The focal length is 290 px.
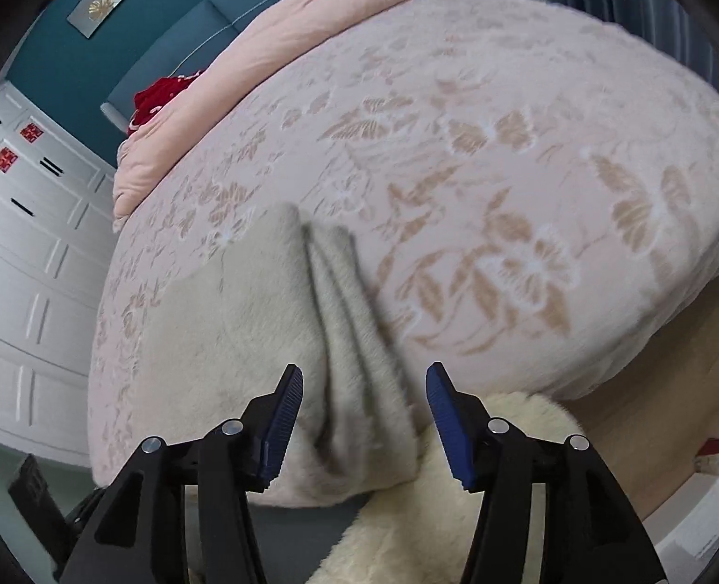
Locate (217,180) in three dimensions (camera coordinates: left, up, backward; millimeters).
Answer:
(295, 233, -519)

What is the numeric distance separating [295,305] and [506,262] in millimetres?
158

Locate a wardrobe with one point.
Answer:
(30, 248)

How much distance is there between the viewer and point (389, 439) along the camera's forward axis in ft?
0.523

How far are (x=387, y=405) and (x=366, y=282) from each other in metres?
0.116

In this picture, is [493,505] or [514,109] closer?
[493,505]

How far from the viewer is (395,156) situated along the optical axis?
1.001 feet

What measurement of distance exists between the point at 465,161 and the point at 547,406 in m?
0.232

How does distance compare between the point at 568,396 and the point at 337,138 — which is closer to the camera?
the point at 568,396

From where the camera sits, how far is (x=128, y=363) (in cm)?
41.9

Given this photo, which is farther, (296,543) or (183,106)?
(183,106)

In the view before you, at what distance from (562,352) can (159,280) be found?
0.615 m

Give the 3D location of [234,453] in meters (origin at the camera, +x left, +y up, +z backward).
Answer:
(0.034, -0.043, -0.064)

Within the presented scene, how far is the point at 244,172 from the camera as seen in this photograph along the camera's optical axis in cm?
46.5

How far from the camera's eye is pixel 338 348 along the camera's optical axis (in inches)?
7.12

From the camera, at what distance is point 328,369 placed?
0.174 m

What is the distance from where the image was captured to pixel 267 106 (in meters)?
0.606

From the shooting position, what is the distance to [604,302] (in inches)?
6.14
